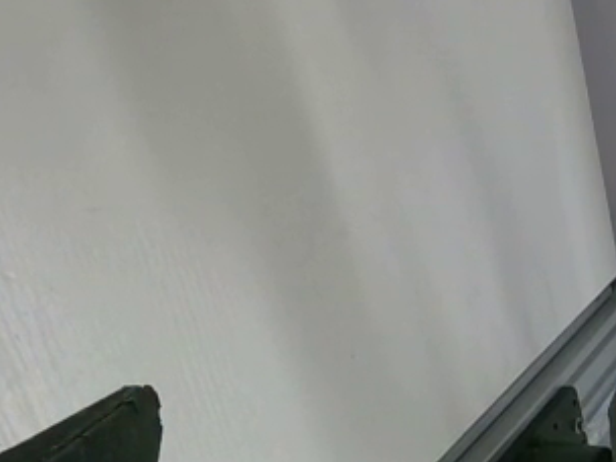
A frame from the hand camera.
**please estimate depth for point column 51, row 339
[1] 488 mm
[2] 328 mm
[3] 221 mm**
2

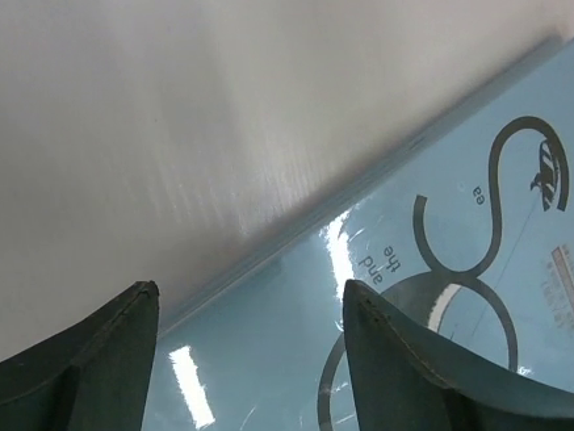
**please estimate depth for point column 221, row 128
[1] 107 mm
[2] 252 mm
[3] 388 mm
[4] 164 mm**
4

